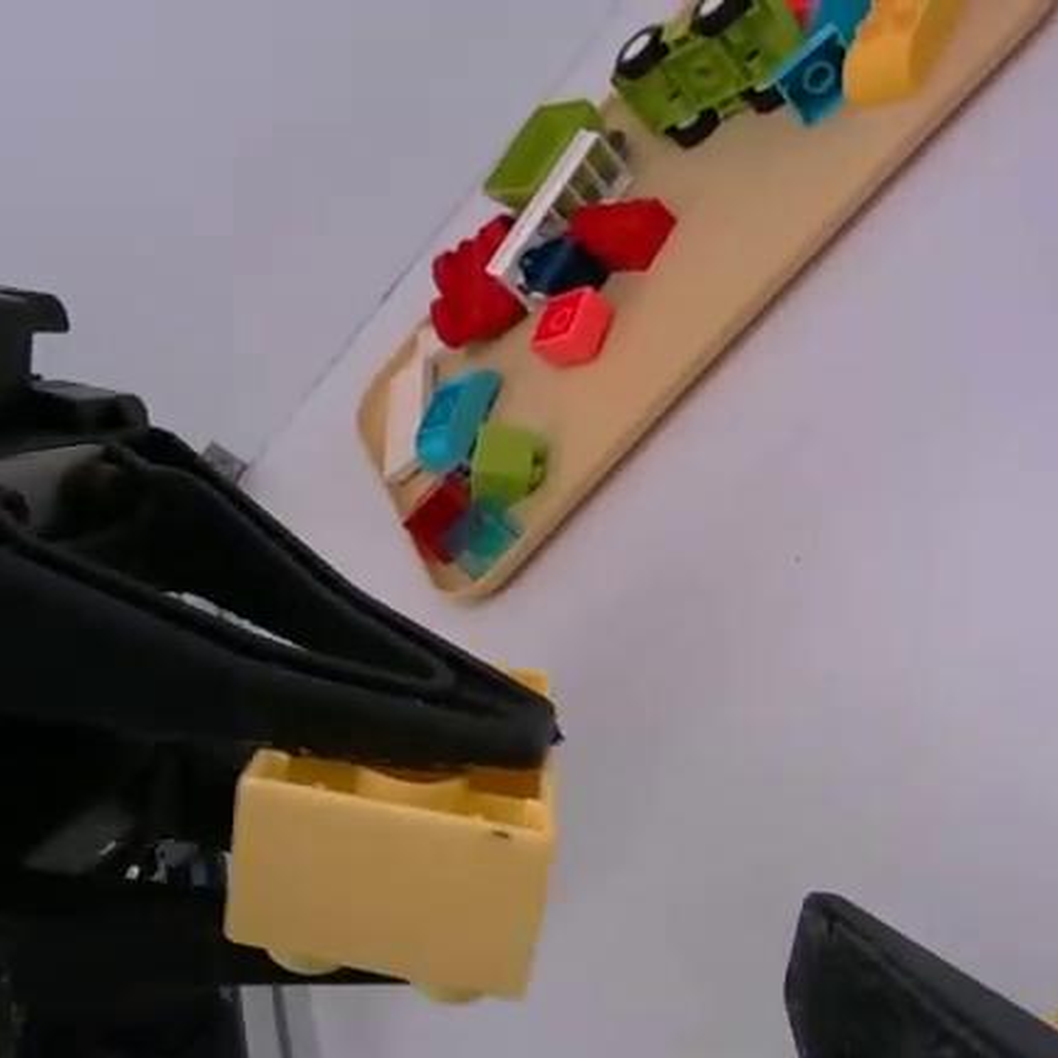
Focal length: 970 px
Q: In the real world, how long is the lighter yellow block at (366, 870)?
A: 3.1 centimeters
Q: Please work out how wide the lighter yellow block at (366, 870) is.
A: 2.0 centimeters
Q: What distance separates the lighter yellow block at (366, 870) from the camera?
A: 9.5 centimeters
